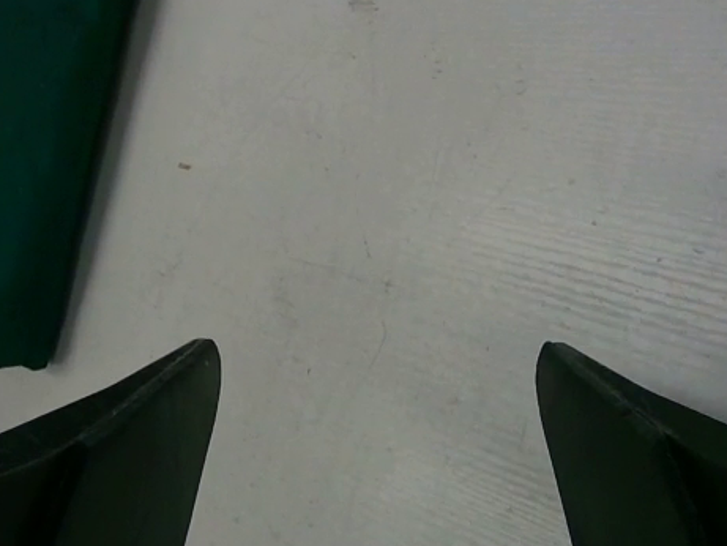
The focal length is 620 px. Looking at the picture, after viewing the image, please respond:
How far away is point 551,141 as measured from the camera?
229 mm

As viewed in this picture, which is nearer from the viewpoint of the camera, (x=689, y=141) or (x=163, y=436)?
(x=163, y=436)

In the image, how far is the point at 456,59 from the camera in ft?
0.836

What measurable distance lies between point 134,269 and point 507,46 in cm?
23.0

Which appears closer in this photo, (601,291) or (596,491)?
(596,491)

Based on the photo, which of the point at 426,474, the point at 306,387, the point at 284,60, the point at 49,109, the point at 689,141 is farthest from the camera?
the point at 49,109

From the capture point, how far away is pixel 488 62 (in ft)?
0.810

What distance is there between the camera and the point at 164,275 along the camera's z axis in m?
0.334

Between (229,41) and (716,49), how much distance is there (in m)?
0.235

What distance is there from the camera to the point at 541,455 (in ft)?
0.707

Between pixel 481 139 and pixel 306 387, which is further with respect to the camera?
pixel 306 387

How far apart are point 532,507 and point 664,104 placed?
146mm

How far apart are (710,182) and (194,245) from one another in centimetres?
23.8

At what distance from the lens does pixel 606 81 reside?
0.723 feet

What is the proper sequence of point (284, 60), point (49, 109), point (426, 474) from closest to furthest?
point (426, 474)
point (284, 60)
point (49, 109)

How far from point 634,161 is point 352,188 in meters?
0.117

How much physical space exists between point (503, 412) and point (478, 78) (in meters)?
0.131

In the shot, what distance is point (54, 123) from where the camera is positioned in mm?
347

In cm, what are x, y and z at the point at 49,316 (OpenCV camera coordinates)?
(-18.2, 2.5, 36.3)

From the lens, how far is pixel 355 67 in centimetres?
28.3

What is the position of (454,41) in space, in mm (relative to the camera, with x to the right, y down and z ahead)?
(38, -96, 256)

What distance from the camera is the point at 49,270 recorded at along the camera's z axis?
0.356 meters

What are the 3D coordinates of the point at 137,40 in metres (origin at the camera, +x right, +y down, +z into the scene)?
(-0.136, -0.141, 0.376)
